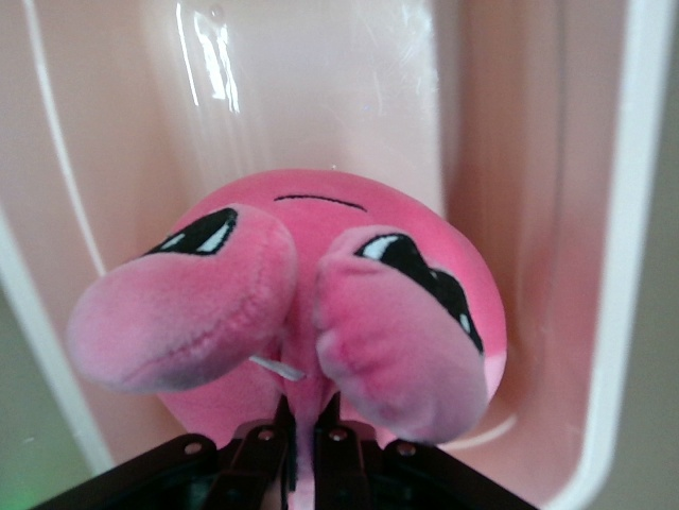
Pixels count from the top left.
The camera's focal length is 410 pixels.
**Question:** Calculate the distance from the surface at (302,65) to the surface at (327,341). No need to be exact.
**Answer:** 198 mm

**Question:** What's the straight distance from the surface at (204,204) over to the surface at (274,16)? No need to be exact.
**Answer:** 149 mm

**Question:** Along the viewing direction, how far away is the surface at (274,16)? No need to be exact.
**Answer:** 247 mm

**Question:** Could you estimate how far the surface at (613,376) is from the camera? No need to be exact.
**Answer:** 163 mm

